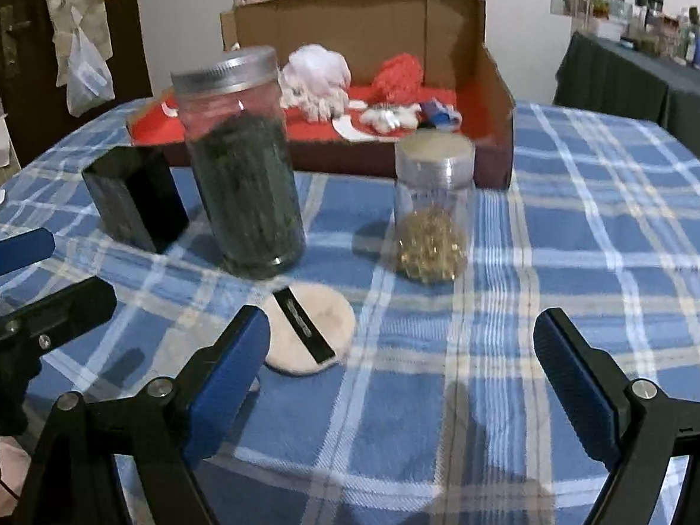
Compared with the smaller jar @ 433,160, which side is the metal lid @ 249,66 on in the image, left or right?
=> left
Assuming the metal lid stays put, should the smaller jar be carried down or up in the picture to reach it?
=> up
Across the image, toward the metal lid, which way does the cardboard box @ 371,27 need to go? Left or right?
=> left
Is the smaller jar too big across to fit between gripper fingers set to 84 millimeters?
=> nope
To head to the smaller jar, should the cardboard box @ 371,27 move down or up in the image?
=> down
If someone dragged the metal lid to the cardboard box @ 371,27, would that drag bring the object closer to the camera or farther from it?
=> farther
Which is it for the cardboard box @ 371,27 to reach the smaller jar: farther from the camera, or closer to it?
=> closer
